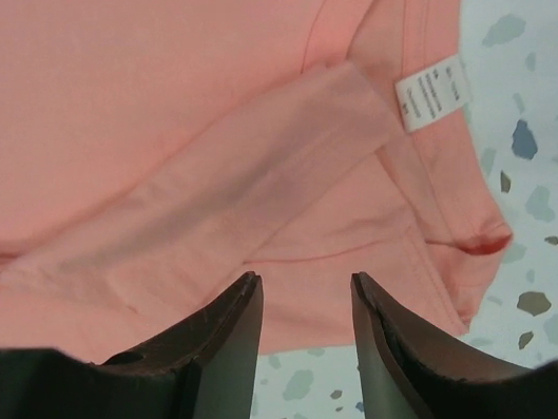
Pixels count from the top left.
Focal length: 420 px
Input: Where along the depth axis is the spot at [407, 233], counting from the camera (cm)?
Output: 22.8 cm
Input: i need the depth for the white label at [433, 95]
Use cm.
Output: 20.6 cm
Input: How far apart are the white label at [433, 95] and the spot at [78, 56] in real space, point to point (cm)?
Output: 17.7 cm
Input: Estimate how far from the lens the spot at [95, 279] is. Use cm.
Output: 24.9 cm
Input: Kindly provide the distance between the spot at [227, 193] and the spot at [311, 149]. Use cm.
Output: 5.2 cm
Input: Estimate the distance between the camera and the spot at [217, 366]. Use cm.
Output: 7.7 cm
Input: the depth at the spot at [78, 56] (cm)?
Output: 21.4 cm
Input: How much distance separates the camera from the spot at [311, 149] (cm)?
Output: 21.9 cm
